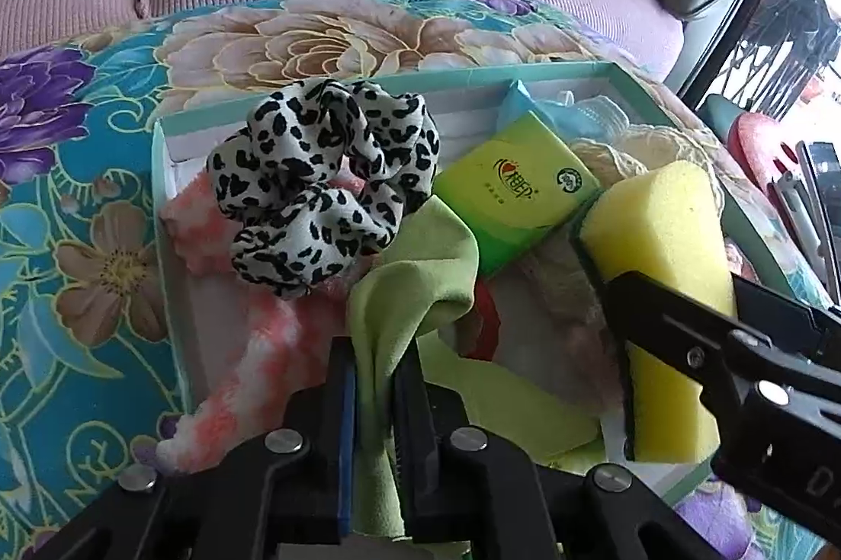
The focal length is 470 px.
**Question:** how wide the leopard-print scrunchie is?
**Answer:** Around 7.4cm.

**Question:** Order the green tissue pack and the green cloth by distance to the camera: which is closest?
**Answer:** The green cloth.

**Question:** Could you work out the distance between the pink-and-white fuzzy fabric @ (256, 363) and the green cloth @ (416, 286)?
**Answer:** Around 5.5cm.

**Question:** please estimate depth for the leopard-print scrunchie
**Answer:** Around 13.1cm.

